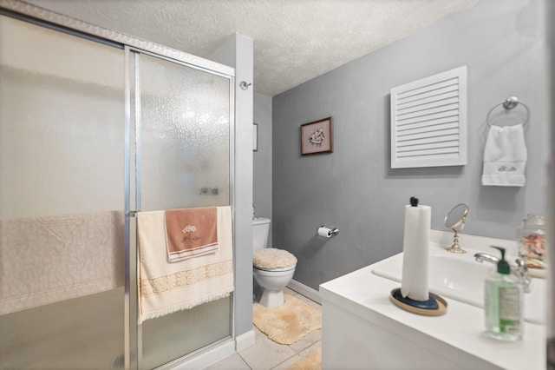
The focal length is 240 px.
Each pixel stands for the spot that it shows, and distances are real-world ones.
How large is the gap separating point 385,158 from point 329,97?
81 cm

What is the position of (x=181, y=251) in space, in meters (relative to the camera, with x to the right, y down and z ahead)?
(-0.55, 0.38, 1.38)

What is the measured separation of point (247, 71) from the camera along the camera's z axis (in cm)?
175

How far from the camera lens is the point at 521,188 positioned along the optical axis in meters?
1.26

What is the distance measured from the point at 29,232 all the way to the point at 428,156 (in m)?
2.19

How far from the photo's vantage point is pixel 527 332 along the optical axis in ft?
2.18

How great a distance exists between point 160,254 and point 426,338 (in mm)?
1245

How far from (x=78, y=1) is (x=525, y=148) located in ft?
8.43

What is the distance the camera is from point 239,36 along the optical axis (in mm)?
1706

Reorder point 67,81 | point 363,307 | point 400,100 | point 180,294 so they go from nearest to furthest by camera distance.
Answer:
point 363,307
point 67,81
point 180,294
point 400,100

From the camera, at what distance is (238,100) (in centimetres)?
168

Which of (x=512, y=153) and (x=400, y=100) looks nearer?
(x=512, y=153)

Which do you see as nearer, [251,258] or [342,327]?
[342,327]

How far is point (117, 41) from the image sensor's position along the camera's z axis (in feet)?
4.09

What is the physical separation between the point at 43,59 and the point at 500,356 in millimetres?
1934

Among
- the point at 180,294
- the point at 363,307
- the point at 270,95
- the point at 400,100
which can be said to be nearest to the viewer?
the point at 363,307

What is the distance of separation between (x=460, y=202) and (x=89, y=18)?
261 centimetres

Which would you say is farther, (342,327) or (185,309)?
(185,309)

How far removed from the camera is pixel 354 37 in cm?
175

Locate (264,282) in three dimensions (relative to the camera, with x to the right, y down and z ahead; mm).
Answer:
(-117, 846, 2094)

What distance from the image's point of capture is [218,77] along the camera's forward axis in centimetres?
161

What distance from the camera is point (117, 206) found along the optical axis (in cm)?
126

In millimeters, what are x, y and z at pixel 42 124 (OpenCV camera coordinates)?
(-1058, -272, 1088)
